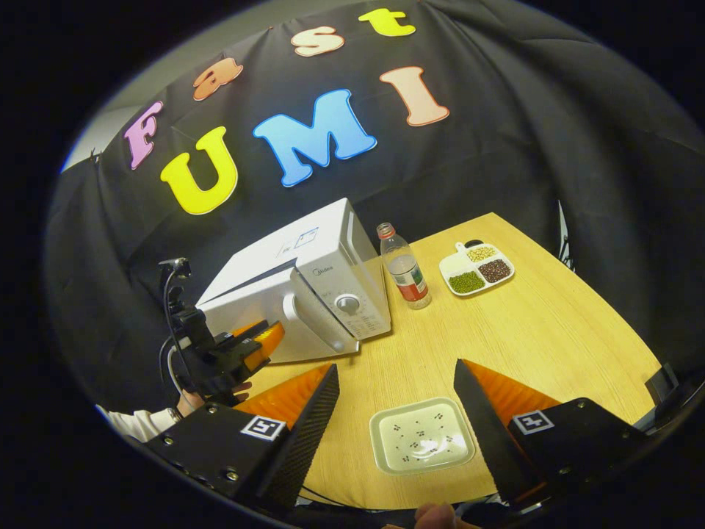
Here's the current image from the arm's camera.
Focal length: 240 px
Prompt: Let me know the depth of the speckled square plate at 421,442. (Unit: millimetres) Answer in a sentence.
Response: From the lens, the speckled square plate at 421,442 is about 244 mm away.

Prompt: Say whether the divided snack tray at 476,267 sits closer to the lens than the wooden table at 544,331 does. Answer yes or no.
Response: no

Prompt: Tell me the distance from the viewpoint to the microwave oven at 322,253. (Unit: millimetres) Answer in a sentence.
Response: Along the camera's viewing axis, the microwave oven at 322,253 is 364 mm out.

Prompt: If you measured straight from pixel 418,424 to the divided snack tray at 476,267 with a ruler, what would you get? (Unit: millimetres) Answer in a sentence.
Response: The distance from pixel 418,424 to the divided snack tray at 476,267 is 402 mm.

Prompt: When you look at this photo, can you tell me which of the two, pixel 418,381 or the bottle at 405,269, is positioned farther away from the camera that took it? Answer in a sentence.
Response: Checking pixel 418,381 against the bottle at 405,269, the farther from the camera turns out to be the bottle at 405,269.

